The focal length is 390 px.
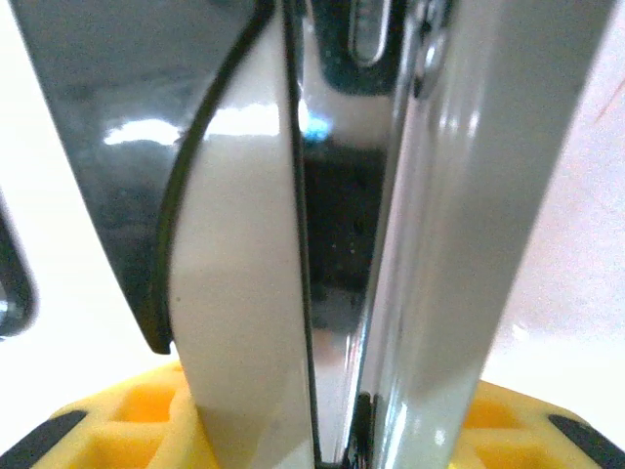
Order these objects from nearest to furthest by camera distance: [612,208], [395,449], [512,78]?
1. [512,78]
2. [395,449]
3. [612,208]

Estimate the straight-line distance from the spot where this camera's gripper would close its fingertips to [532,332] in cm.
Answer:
6.3

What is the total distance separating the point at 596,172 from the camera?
3.73 inches

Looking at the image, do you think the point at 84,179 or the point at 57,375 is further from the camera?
the point at 57,375

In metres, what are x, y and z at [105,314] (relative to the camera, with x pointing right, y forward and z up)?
(-0.074, 0.138, -0.029)

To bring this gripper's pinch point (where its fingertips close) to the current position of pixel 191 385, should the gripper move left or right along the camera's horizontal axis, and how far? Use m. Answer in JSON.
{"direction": "left", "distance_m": 0.020}

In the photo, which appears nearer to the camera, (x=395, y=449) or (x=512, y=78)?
(x=512, y=78)

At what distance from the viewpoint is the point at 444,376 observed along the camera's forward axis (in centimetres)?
5.0

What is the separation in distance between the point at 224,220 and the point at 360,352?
1.37 inches

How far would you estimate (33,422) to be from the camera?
0.523ft

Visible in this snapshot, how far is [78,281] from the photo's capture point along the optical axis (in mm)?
137

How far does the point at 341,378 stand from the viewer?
2.71 inches

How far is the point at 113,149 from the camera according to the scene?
1.72 inches

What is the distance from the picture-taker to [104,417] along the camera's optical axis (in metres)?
0.062

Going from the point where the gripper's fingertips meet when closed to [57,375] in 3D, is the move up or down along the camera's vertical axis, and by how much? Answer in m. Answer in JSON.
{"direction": "down", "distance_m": 0.022}

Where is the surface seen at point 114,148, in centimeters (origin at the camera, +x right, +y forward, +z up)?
(-2.2, 4.4, 1.0)

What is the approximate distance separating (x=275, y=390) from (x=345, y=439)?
27 millimetres

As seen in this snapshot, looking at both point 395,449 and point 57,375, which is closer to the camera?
point 395,449

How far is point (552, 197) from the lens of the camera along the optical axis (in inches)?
3.86

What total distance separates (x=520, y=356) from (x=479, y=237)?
3.42 inches

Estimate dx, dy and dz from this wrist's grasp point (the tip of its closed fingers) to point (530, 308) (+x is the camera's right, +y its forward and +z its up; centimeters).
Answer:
(6.0, 1.2, 1.3)

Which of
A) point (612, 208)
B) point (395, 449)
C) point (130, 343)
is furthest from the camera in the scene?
point (130, 343)

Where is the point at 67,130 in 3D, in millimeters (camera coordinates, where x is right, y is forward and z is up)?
(-27, 43, 12)

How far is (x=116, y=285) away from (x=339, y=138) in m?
0.114

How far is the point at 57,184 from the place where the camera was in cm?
12.9
